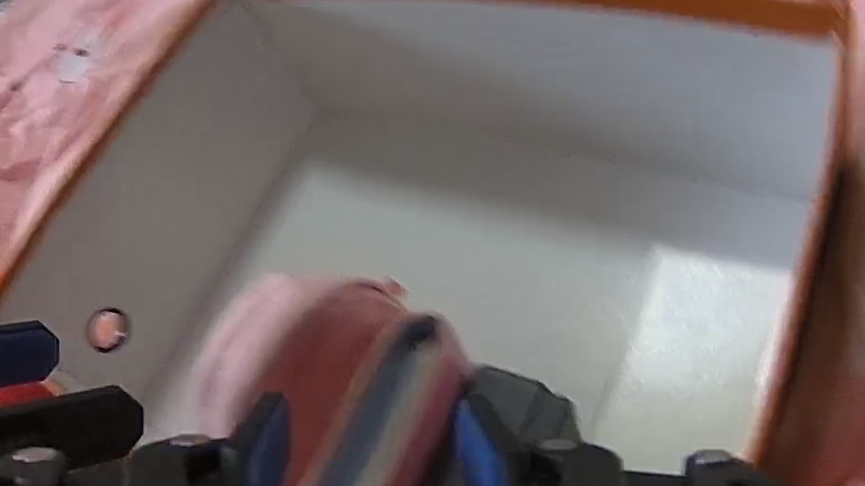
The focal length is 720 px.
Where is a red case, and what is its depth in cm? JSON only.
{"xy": [389, 429], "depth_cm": 19.8}
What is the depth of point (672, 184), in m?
0.308
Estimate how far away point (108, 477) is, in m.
0.085
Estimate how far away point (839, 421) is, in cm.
20.9
